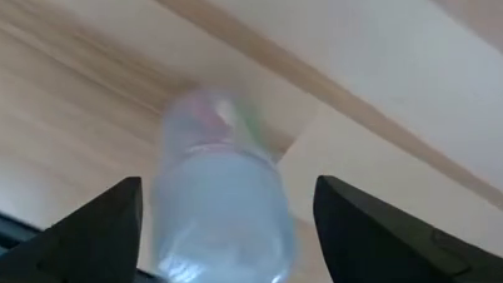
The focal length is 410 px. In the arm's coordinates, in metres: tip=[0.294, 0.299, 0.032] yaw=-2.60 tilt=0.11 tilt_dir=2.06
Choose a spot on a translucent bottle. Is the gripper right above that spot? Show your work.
Translucent bottle: pixel (225, 239)
Spot straight below the gripper: (230, 193)
Gap right in the image ≈ -0.002 m
Gap up in the image ≈ 0.000 m
Image right, in the arm's axes = (cos(yaw), sin(yaw)) = (cos(-2.60), sin(-2.60)) = (-0.857, -0.516)
Image up, in the arm's axes = (-sin(yaw), cos(yaw)) = (0.516, -0.857)
Move = gap right × image right + gap up × image up = -0.002 × (-0.857, -0.516) + 0.000 × (0.516, -0.857) = (0.002, 0.001) m
New position = tip + move = (0.294, 0.299) + (0.002, 0.001) = (0.296, 0.300) m
Distance to move = √(0.002² + 0.001²) = 0.002 m
Lined up (within 0.02 m)? 0.002 < 0.02, so yes
